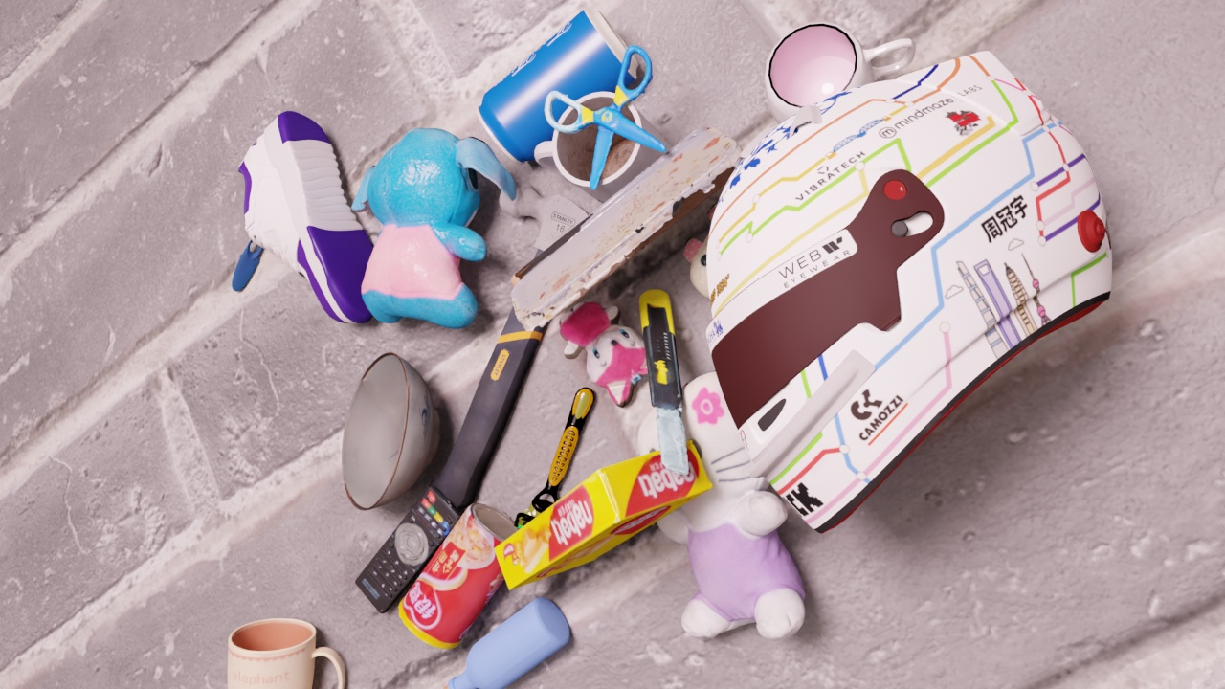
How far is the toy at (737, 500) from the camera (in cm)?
70.7
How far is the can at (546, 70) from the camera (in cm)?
83.0
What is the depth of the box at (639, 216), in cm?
72.4
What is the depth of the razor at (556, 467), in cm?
81.1
